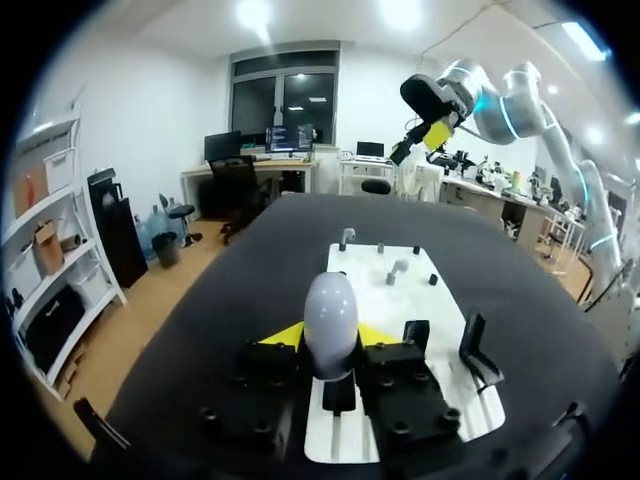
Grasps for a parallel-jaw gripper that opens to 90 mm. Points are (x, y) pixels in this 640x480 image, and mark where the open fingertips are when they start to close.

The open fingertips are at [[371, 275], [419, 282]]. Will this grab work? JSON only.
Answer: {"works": true}

